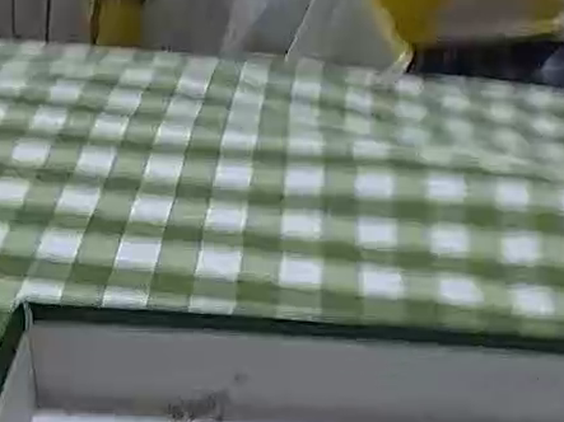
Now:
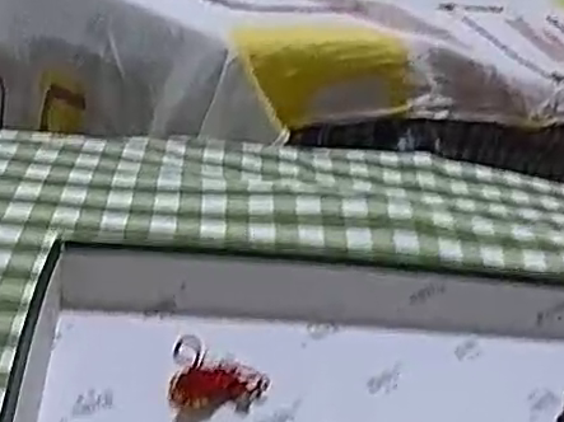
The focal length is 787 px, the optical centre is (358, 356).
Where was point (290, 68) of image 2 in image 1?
out of view
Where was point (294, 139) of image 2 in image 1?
[416, 63]
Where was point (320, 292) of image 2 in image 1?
[470, 384]
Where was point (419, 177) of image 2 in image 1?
out of view
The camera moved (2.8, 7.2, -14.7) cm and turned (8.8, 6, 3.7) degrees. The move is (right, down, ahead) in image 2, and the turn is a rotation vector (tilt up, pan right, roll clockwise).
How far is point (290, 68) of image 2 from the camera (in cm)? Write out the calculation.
In image 1: out of view, so can't triangulate
Estimated depth: about 63.6 cm
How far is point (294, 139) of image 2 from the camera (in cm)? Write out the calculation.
In image 1: (416, 63)
Lens distortion: too large to triangulate
Estimated depth: about 67.3 cm
